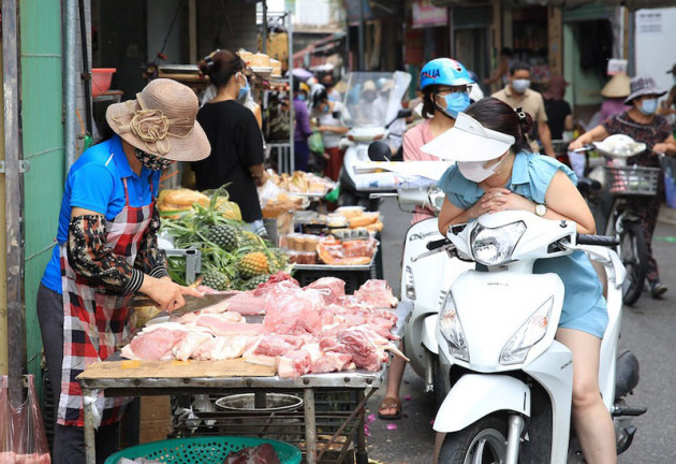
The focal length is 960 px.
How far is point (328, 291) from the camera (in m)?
4.752
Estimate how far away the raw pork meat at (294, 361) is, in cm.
350.6
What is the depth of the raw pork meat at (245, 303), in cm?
456.6
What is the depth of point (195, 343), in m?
3.781
